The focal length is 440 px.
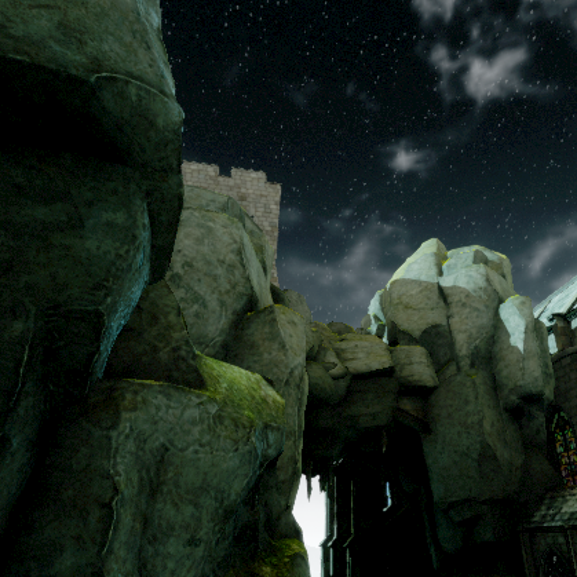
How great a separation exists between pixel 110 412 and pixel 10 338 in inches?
50.7

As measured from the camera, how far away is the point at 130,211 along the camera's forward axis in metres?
5.27

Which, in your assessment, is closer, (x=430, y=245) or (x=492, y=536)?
(x=492, y=536)

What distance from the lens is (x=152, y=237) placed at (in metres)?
5.92

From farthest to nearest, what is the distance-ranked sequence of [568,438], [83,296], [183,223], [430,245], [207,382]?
1. [568,438]
2. [430,245]
3. [183,223]
4. [207,382]
5. [83,296]

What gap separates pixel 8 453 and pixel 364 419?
1967 centimetres

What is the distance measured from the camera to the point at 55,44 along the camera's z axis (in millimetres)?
4626

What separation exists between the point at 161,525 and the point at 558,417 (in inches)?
998

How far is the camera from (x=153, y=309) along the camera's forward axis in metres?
7.25

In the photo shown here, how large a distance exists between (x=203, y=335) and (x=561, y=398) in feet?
71.4

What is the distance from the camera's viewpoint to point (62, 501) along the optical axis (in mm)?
4347

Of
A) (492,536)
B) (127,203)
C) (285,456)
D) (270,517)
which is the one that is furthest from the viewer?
(492,536)

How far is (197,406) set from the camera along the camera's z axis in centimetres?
590

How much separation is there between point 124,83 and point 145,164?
2.81 ft

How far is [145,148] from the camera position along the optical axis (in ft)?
17.9

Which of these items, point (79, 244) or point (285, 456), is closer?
point (79, 244)

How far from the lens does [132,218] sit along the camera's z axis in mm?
5269

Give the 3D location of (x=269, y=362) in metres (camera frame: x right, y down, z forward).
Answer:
(-0.48, 1.89, 10.81)

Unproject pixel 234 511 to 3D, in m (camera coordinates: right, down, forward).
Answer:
(-0.75, 3.11, 5.82)

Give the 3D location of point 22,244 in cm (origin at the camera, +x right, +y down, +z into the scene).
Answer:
(-262, -40, 455)

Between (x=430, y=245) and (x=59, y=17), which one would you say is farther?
(x=430, y=245)

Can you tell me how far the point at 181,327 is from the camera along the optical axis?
7204mm

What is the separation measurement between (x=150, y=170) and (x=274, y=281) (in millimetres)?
20908
